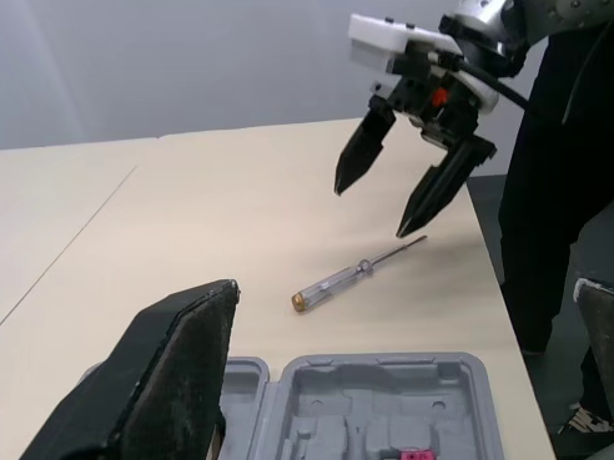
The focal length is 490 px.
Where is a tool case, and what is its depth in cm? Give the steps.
Pixel: (312, 434)
Opposite edges: (221, 449), (502, 449)
Span in the image = 502 - 221 = 281 px
Physical span ~ 14.3 cm
Depth = focal length * physical span / span in the image = 490 * 14.3 / 281 = 24.9 cm
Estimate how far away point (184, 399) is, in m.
0.07
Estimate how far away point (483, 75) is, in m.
0.31
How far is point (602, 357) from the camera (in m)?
0.09
